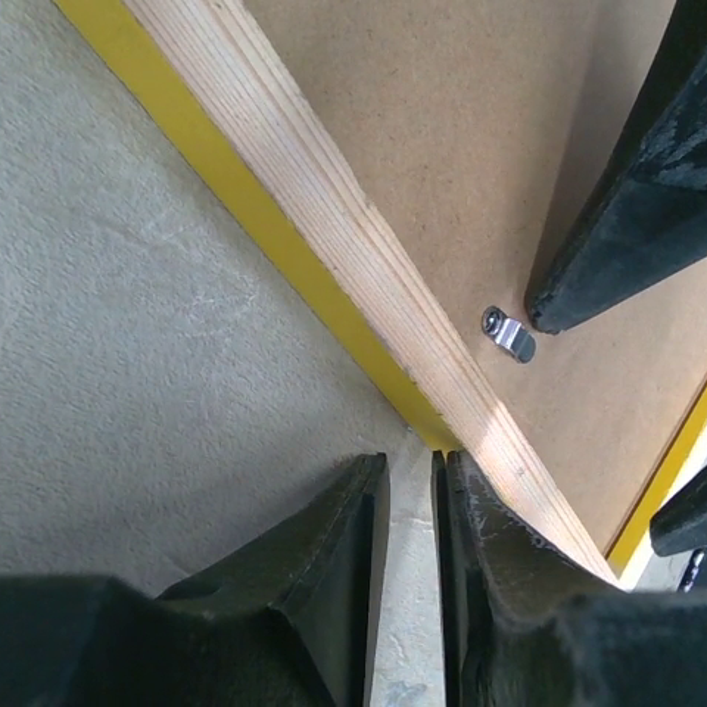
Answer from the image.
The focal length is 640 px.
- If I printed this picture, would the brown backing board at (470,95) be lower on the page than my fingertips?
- No.
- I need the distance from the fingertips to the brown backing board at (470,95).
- 84 millimeters in a straight line.
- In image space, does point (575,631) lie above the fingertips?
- No.
